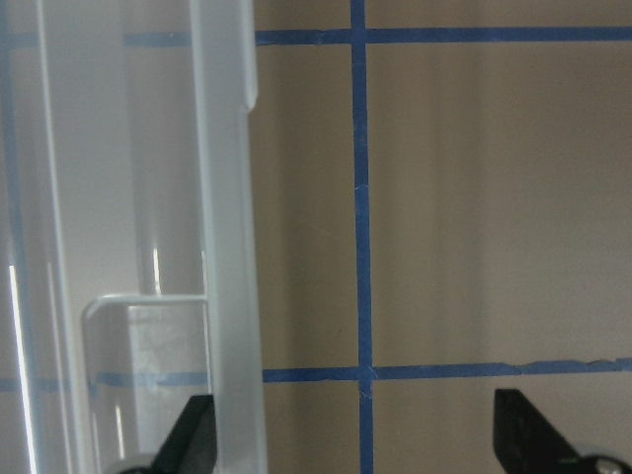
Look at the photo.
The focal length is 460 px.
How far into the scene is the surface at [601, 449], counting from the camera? 0.358 m
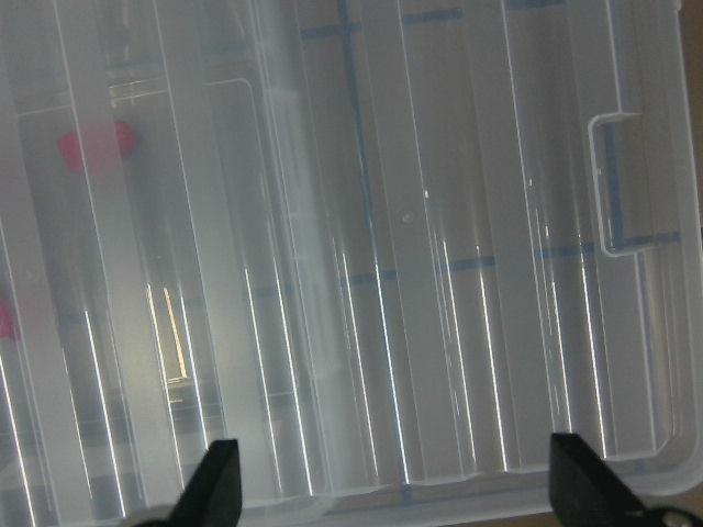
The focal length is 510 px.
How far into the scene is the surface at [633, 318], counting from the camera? 0.500 m
